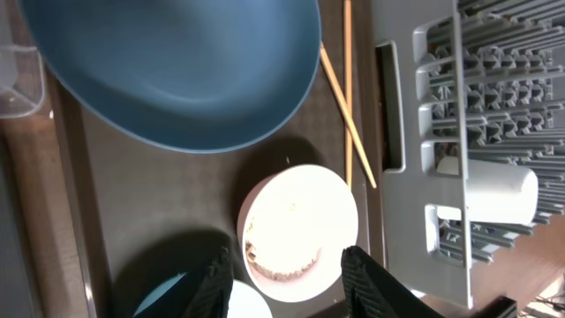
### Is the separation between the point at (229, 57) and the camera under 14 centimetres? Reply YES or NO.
NO

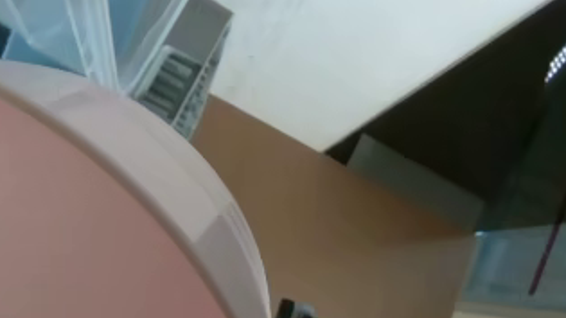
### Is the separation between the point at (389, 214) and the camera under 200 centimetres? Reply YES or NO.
YES

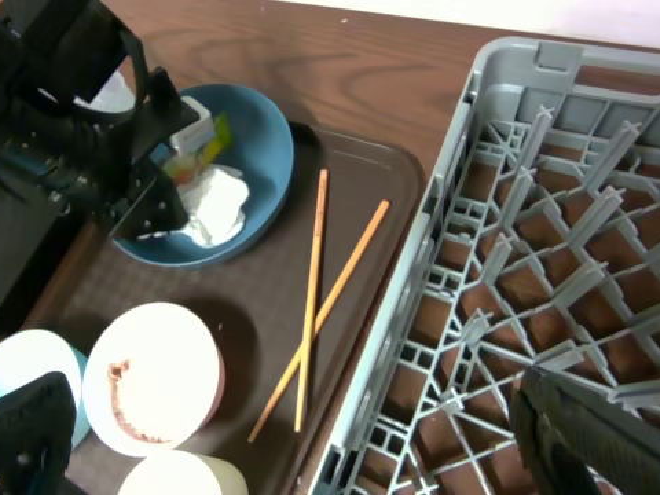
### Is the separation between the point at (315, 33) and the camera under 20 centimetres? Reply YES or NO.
NO

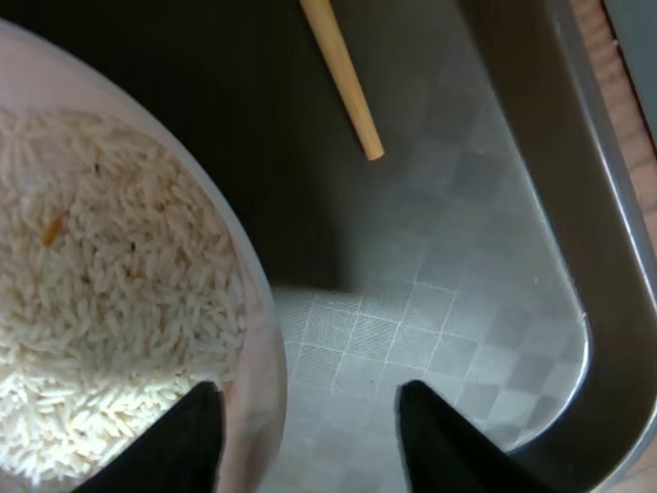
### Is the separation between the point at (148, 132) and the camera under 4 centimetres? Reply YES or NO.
NO

